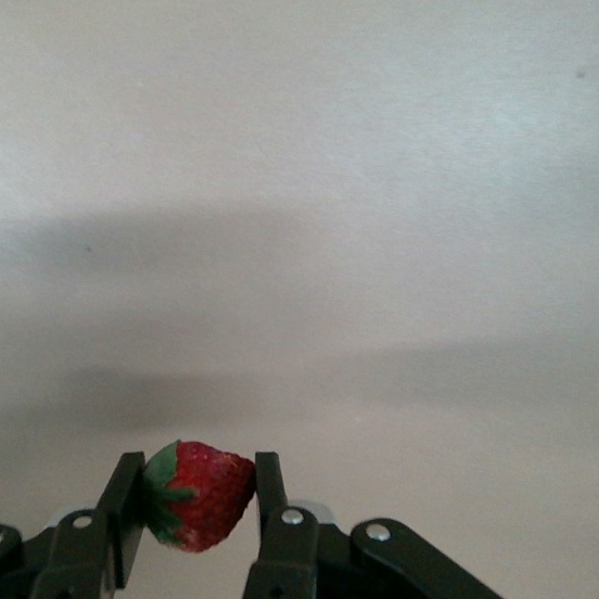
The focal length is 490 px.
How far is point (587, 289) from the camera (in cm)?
23.6
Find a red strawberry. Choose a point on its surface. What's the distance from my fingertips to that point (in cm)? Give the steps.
Where the fingertips would meet: at (199, 476), depth ≈ 16.4 cm
Red strawberry: at (199, 489), depth ≈ 13.9 cm
Ahead = object depth − fingertip depth = 13.9 − 16.4 = -2.5 cm
Right of the fingertips ≈ 0.1 cm
Down from the fingertips ≈ -0.5 cm
Total distance = √(ahead² + right² + down²) = √((-2.5)² + 0.1² + (-0.5)²) = 2.6 cm
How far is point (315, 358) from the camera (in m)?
0.255
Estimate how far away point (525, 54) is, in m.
0.215
